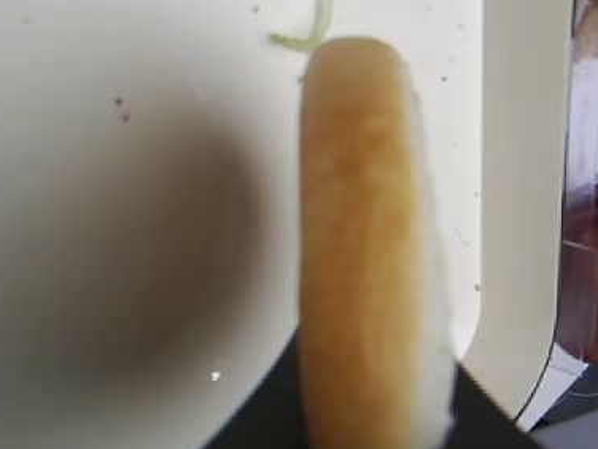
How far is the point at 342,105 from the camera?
0.08m

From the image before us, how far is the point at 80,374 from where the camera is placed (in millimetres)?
154

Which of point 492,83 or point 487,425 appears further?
point 492,83

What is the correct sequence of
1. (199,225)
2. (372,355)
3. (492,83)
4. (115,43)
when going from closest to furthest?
(372,355)
(115,43)
(199,225)
(492,83)

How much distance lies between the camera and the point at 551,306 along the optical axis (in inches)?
9.85

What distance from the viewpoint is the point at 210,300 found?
0.566 ft

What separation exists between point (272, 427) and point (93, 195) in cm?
7.4

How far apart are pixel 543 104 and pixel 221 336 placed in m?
0.12

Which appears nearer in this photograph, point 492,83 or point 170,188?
point 170,188

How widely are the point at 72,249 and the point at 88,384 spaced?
2.9 cm

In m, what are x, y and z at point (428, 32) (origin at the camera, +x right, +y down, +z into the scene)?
(0.034, -0.051, 0.201)

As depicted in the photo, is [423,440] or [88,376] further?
[88,376]

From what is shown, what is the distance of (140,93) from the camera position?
0.15m

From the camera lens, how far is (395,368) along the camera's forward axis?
0.08m

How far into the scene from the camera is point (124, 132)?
0.15 meters

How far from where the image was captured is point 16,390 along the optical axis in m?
0.15

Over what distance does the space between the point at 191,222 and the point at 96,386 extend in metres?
0.04

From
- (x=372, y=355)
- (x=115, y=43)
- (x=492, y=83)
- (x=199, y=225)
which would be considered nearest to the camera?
(x=372, y=355)

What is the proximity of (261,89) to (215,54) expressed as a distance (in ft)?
0.05

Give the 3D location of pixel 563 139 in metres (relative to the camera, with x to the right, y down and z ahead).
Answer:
(0.078, -0.025, 0.223)

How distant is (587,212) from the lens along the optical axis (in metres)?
0.24

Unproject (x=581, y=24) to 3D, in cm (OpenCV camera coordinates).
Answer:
(7.8, -5.5, 21.0)

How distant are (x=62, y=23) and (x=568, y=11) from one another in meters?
0.14
